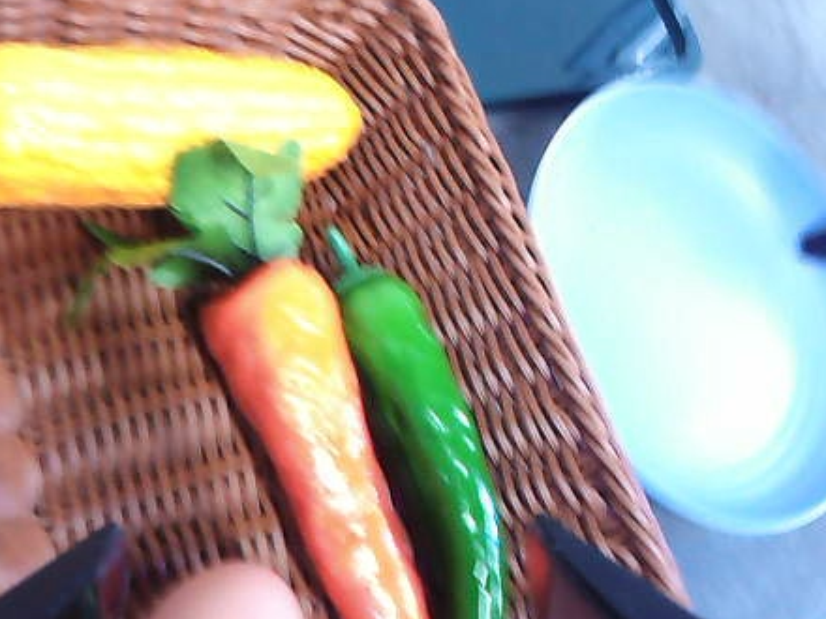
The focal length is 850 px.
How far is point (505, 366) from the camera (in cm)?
28.1
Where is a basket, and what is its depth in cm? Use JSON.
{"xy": [38, 432], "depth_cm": 23.6}
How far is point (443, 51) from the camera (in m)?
0.292
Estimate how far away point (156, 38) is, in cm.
27.3
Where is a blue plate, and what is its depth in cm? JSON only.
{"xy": [731, 346], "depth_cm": 41.7}
